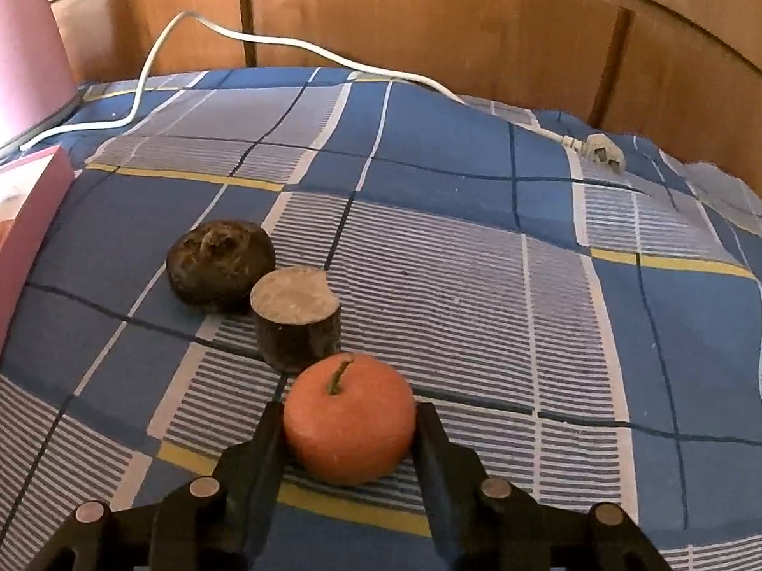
farther from lens, the dark cut cylinder or the dark round fruit ... The dark round fruit
point-to-point distance the dark round fruit at (220,261)–the orange at (349,425) ... 8 cm
the orange width ... 3 cm
line length the dark cut cylinder at (298,325) to the checked cloth at (486,278) ... 9 cm
farther one between the checked cloth and the orange ... The checked cloth
